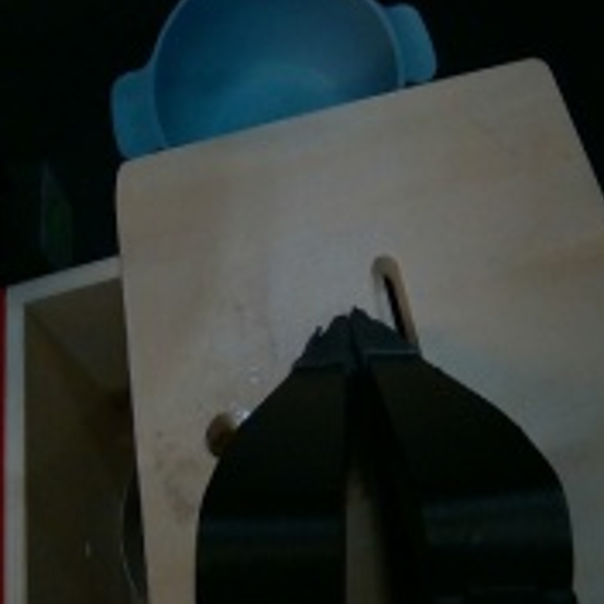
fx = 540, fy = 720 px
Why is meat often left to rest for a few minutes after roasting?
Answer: Resting helps the meat keep more of its juices when it is cut.
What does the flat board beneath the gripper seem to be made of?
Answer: Light-coloured wood
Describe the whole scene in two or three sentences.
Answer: A black gripper points at a pale wooden board that has a narrow slot and a round hole in it. A blue bowl with side handles sits beyond the board, and part of an open wooden box shows at the left. The lighting is dim and the background is very dark.
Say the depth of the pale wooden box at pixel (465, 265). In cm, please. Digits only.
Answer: 15.1
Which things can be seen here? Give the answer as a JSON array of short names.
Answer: ["blue bowl with handles", "wooden board", "open wooden box", "black gripper"]
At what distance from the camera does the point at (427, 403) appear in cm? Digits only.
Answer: 9.5
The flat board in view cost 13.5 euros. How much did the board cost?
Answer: The board cost 13.5 euros.
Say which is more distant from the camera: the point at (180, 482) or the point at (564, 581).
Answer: point at (180, 482)
